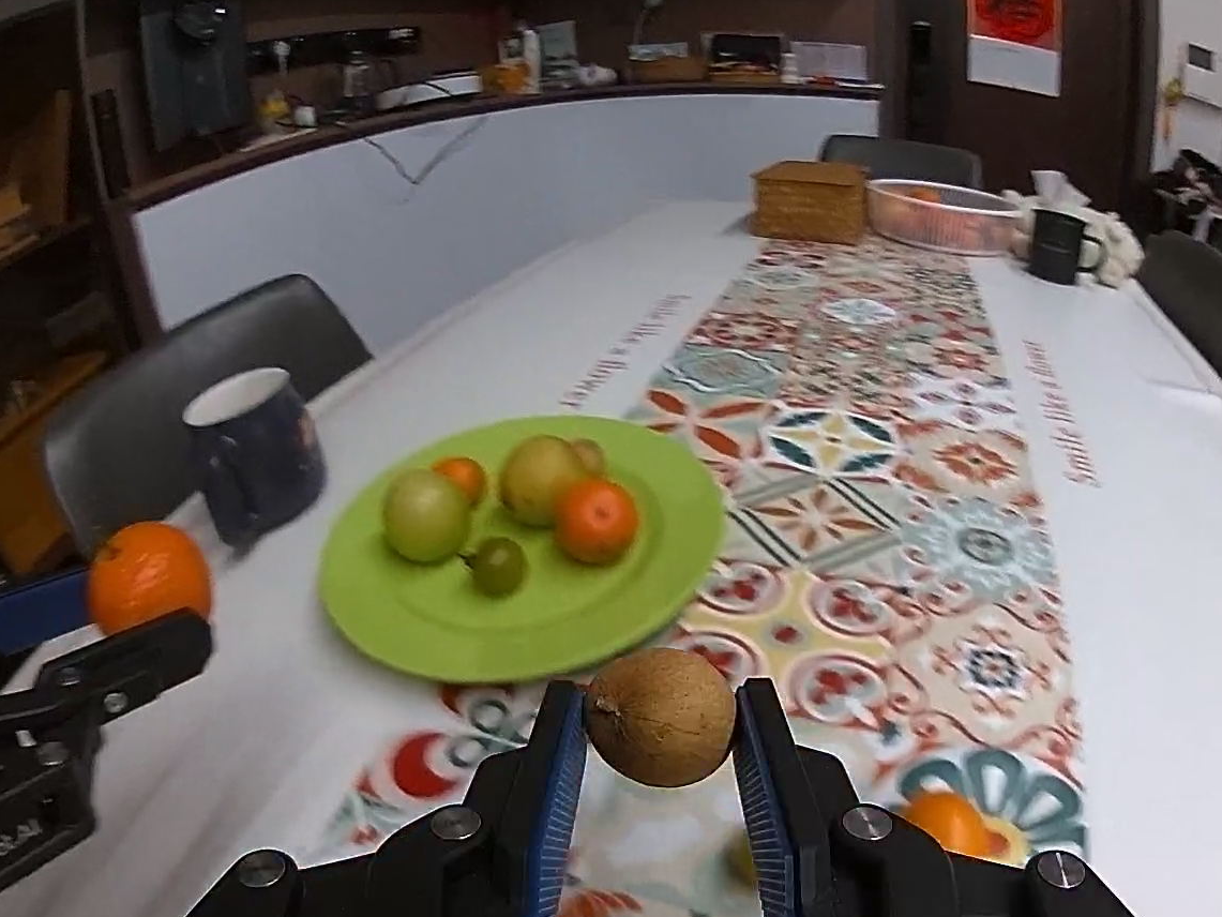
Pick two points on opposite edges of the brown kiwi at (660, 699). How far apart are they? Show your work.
Real size ≈ 2.5 cm
Opposite edges: (660, 648), (660, 787)
Apparent size = 787 − 648 = 139 px
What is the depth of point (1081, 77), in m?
1.559
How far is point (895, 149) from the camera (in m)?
1.212
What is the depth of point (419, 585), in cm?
32.7
